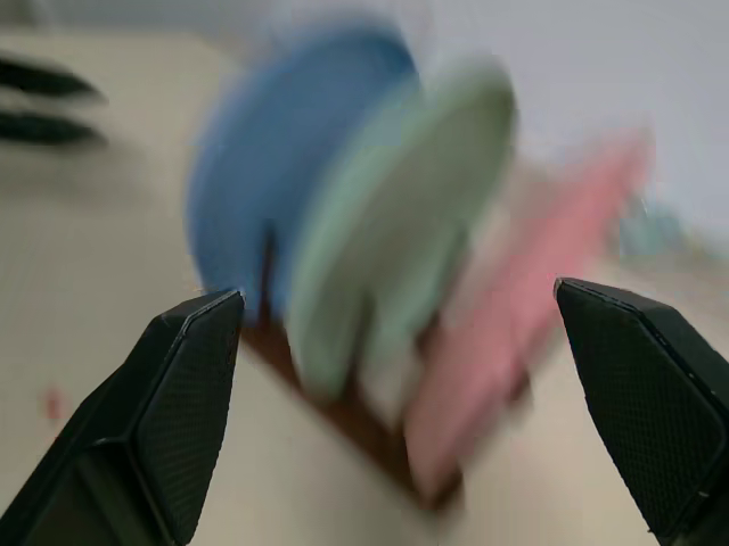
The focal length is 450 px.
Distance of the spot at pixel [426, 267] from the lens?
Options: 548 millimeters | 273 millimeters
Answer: 273 millimeters
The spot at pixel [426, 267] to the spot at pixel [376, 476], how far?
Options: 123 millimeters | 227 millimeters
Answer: 123 millimeters
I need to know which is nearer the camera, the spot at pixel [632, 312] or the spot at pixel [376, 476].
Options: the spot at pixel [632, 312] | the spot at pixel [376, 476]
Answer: the spot at pixel [632, 312]
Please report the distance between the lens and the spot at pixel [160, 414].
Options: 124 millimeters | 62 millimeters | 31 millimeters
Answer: 62 millimeters
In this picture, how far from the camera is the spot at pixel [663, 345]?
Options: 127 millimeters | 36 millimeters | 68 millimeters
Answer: 68 millimeters
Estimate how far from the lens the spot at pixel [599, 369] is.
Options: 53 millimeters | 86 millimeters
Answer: 86 millimeters
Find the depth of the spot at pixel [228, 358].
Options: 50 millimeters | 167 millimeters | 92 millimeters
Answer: 92 millimeters
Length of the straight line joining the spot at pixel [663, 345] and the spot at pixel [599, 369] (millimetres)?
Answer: 19 millimeters
